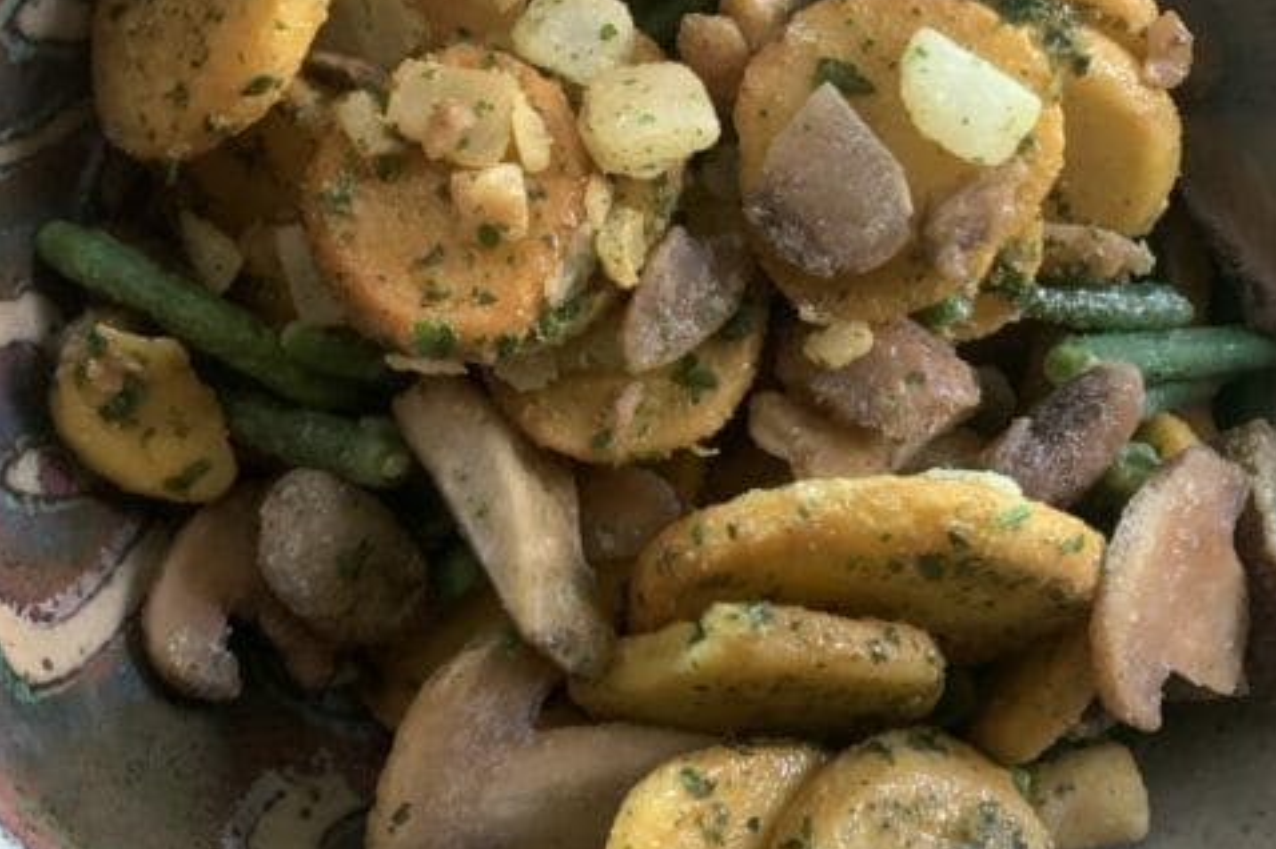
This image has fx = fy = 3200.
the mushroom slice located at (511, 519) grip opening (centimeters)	1.2
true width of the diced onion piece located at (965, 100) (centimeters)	1.0
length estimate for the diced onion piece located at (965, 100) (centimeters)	1.4
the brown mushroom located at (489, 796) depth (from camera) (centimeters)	31.0
